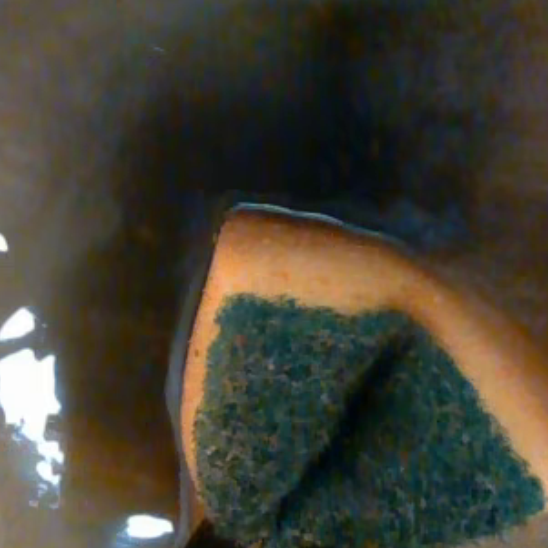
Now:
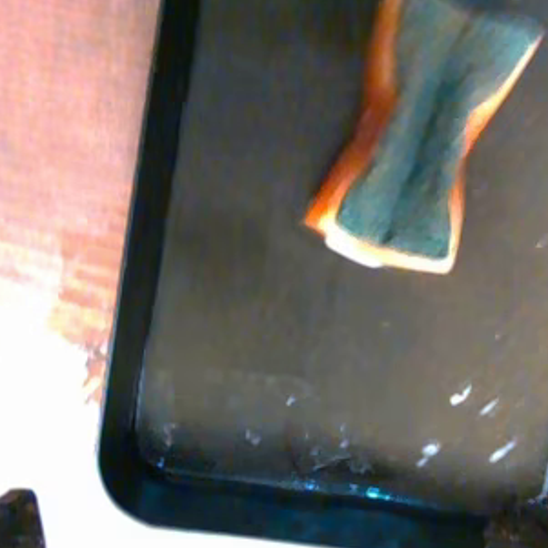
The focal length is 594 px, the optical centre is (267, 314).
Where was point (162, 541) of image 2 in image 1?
out of view
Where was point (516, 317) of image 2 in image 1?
out of view
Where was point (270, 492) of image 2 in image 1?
out of view
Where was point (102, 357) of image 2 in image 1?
out of view
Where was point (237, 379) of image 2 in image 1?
out of view
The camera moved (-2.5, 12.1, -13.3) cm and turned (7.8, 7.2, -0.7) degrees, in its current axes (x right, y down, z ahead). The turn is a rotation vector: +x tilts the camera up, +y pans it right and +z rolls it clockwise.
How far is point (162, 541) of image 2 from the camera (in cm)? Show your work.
Match in image 1: out of view, so can't triangulate
Depth ≈ 24.2 cm
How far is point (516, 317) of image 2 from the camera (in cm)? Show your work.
Match in image 1: out of view, so can't triangulate
Depth ≈ 23.7 cm
